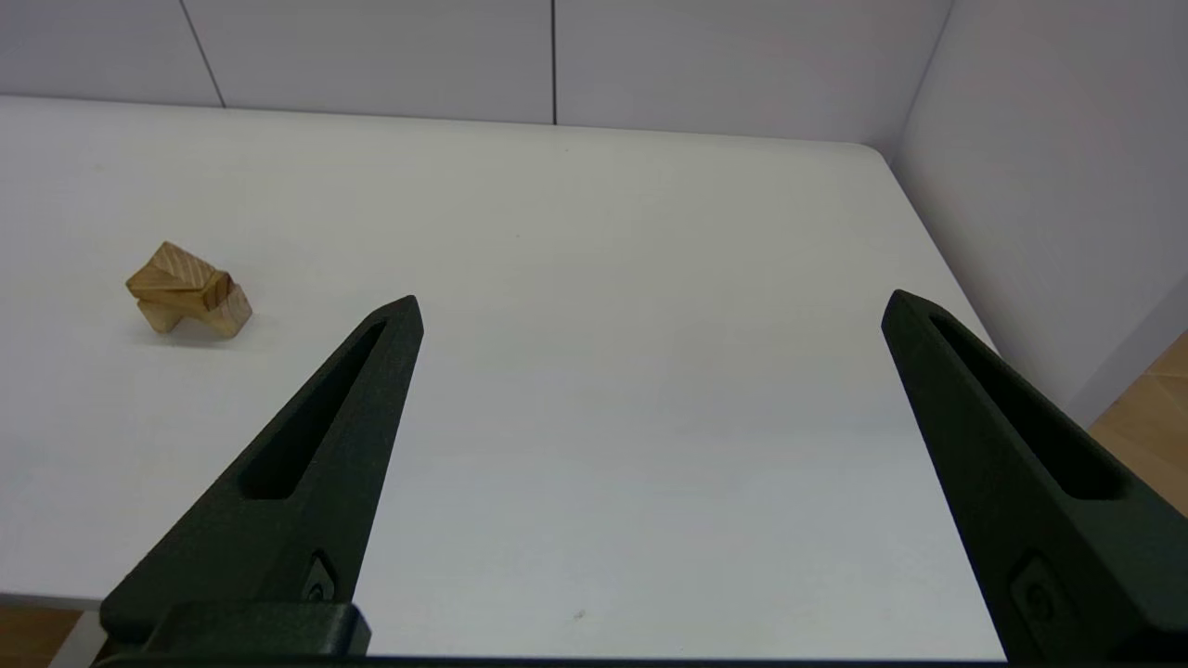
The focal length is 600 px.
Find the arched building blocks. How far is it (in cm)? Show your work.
Pixel: (206, 316)
Edges: (147, 260), (229, 338)
Apparent span = sqrt((229 - 147)**2 + (338 - 260)**2) = 113 px
Actual span ~ 7.7 cm
Distance from the camera = focal length * actual span / apparent span = 600 * 7.7 / 113 = 40.9 cm
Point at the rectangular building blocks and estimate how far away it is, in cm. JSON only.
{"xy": [181, 288], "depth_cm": 40.6}
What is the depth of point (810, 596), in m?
0.305
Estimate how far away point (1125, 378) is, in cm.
39.6
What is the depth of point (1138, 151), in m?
0.375
